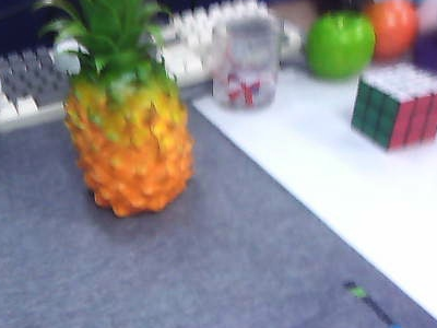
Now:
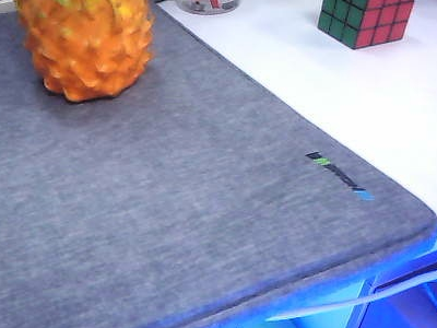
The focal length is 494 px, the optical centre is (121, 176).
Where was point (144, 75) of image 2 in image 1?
[186, 188]
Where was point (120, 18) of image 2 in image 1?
[164, 148]
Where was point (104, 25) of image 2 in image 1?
[150, 156]
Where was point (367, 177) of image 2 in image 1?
[402, 311]
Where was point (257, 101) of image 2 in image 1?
[294, 218]
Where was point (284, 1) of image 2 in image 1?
[317, 98]
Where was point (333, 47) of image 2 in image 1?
[367, 151]
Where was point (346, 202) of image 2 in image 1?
out of view
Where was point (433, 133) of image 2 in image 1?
out of view
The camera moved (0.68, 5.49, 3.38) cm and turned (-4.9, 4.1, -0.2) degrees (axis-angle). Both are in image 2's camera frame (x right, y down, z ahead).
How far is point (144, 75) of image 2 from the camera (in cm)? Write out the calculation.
Same point in image 1: (186, 188)
Lens distortion: small
Corrected for the turn = (186, 188) rotated by (4.9, -4.1, 0.2) degrees = (150, 146)
Disparity in y = 146 - 75 = 71 px
Pixels from centre = 146 - 176 = -30 px
Depth = (focal length * move down - pixels from centre * move ahead) / disparity = (494 * 5.49 - (-30) * 3.38) / 71 = (2712.06 - (-101.4)) / 71 = 2813.46 / 71 = 39.6 cm
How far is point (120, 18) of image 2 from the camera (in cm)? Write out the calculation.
Same point in image 1: (164, 148)
Lens distortion: small
Corrected for the turn = (164, 148) rotated by (4.9, -4.1, 0.2) degrees = (129, 106)
Disparity in y = 106 - 18 = 88 px
Pixels from centre = 106 - 176 = -70 px
Depth = (focal length * move down - pixels from centre * move ahead) / disparity = (494 * 5.49 - (-70) * 3.38) / 88 = (2712.06 - (-236.6)) / 88 = 2948.66 / 88 = 33.5 cm
